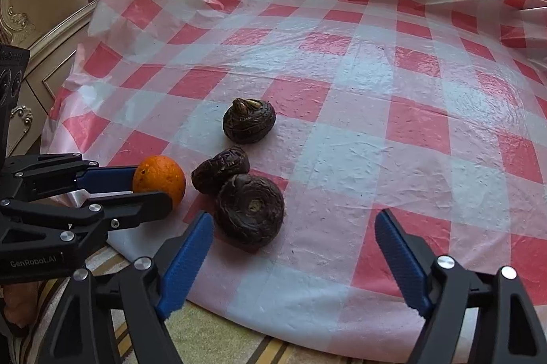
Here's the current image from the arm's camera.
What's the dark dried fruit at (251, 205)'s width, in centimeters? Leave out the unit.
3.7
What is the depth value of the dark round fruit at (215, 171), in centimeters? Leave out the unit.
13.5
